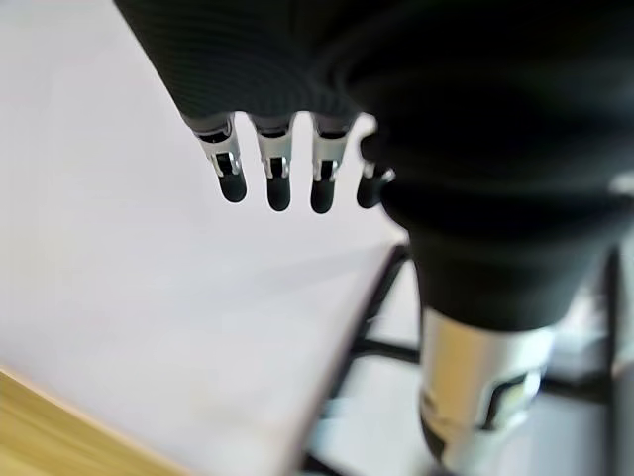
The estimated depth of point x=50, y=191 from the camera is 246 millimetres.
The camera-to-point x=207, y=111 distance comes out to 89 millimetres.
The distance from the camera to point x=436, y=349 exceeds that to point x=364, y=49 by 27 millimetres.
